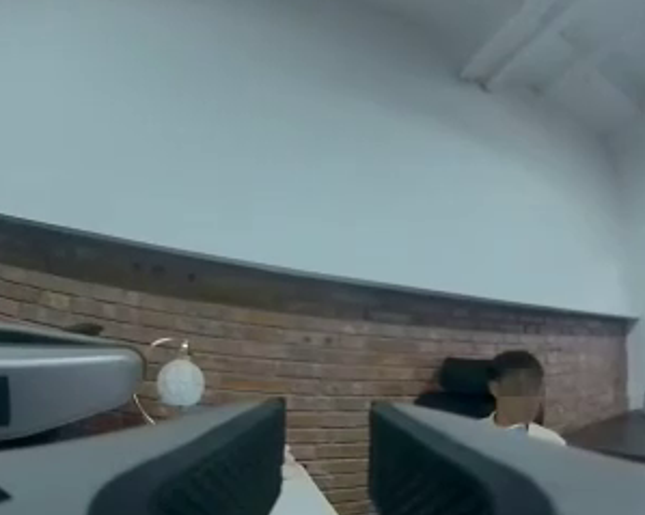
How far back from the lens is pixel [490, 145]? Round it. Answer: Approximately 1.7 m.
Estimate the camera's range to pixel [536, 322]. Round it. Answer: Approximately 1.6 m.
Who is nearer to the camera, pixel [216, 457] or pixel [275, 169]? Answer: Pixel [216, 457].
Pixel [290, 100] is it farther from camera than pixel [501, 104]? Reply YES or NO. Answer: NO.
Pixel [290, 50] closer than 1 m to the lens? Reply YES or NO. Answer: NO.
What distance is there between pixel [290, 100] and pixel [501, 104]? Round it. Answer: Approximately 1.4 m.
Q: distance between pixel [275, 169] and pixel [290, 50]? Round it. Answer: Approximately 0.7 m.
